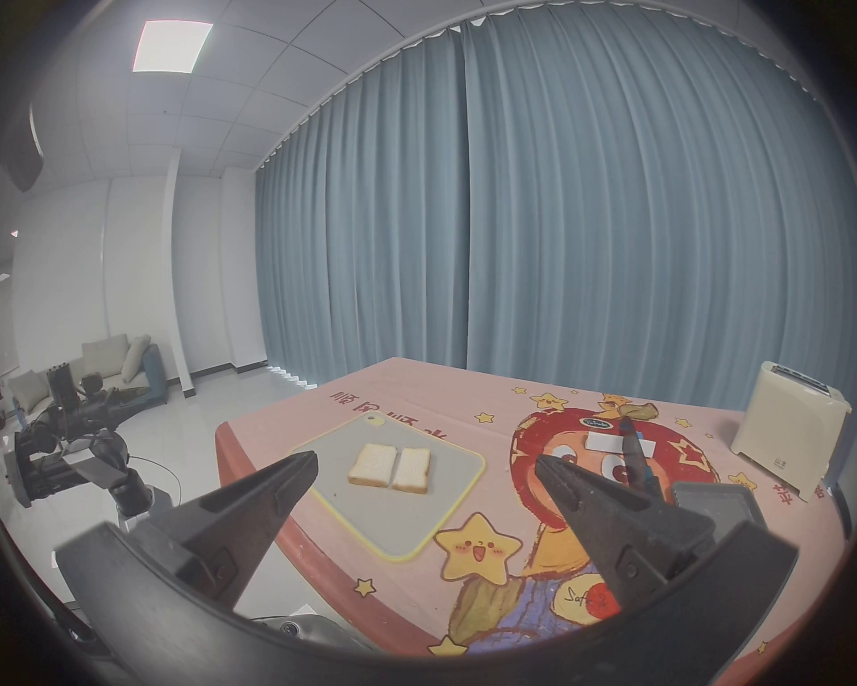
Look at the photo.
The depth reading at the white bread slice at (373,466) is 0.290 m.
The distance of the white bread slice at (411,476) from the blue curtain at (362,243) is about 1.585 m.
